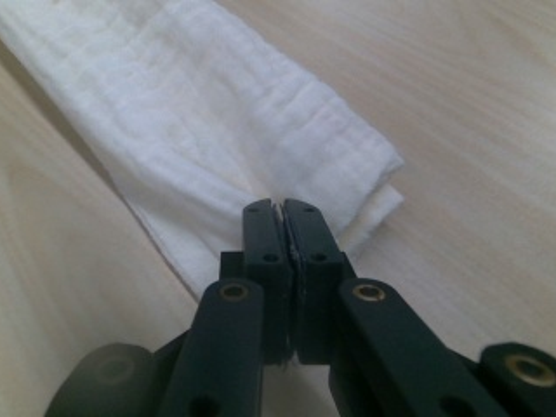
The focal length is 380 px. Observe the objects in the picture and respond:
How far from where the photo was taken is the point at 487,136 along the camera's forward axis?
0.142 metres

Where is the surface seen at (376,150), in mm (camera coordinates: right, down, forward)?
(27, -16, 107)

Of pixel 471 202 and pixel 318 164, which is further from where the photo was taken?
pixel 471 202

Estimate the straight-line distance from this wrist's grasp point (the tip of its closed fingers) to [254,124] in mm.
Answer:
33

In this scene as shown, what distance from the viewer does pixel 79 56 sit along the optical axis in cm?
14.3

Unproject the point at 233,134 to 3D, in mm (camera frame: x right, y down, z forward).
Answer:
(-14, -23, 119)

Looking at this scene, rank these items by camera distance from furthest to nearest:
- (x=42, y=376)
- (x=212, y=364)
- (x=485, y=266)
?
(x=485, y=266), (x=42, y=376), (x=212, y=364)

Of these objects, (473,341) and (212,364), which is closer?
(212,364)

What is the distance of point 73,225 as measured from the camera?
0.391 ft

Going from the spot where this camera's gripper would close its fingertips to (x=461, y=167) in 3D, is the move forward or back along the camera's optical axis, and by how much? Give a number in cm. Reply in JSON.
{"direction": "forward", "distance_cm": 2.3}

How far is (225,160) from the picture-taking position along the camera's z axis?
115 millimetres

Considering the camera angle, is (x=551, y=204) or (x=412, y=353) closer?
(x=412, y=353)

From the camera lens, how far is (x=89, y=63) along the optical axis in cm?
14.1

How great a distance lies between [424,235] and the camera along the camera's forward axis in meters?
0.124

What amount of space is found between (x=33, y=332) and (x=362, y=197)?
0.102 metres

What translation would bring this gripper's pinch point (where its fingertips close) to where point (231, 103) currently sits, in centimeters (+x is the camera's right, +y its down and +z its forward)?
(-1.4, -4.1, 1.1)

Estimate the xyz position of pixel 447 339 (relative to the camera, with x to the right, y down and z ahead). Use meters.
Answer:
(0.047, 0.037, 0.111)

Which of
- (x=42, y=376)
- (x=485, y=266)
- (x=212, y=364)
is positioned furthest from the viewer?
(x=485, y=266)

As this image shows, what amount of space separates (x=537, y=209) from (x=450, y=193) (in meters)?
0.028

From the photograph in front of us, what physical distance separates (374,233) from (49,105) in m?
0.128

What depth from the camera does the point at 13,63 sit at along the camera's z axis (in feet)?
0.483

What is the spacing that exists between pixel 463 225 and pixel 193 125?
9.3cm

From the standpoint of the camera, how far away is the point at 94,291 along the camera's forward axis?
0.110 metres

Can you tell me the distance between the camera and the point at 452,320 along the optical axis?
0.113 m

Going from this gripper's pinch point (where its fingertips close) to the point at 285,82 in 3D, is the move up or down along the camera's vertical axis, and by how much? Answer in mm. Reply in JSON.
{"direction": "up", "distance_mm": 47}

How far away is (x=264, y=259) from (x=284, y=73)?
2.82 inches

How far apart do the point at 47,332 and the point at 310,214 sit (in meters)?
0.084
